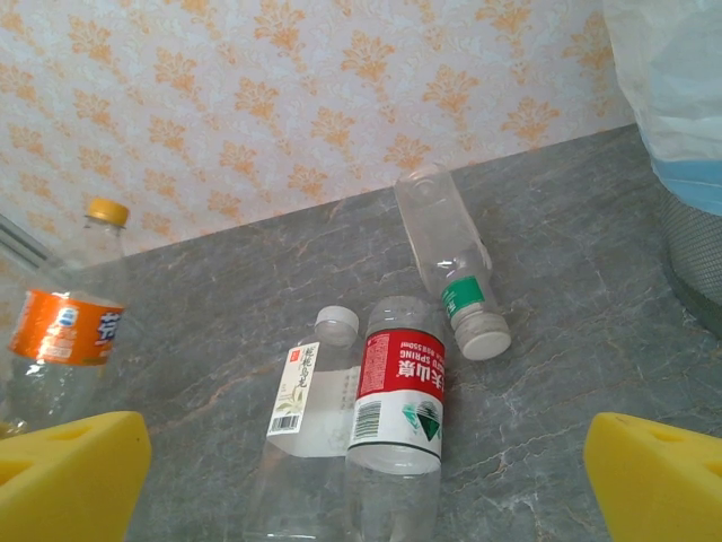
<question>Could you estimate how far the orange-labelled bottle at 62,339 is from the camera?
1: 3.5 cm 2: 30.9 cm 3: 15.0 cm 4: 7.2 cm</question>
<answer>2</answer>
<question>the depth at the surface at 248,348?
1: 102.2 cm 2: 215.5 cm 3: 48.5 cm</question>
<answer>3</answer>
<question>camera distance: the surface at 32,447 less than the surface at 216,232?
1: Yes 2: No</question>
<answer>1</answer>
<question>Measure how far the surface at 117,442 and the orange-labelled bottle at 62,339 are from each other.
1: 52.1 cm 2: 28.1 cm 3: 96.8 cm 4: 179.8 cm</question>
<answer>2</answer>
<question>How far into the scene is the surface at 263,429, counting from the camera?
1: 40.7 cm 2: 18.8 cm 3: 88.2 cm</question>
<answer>1</answer>
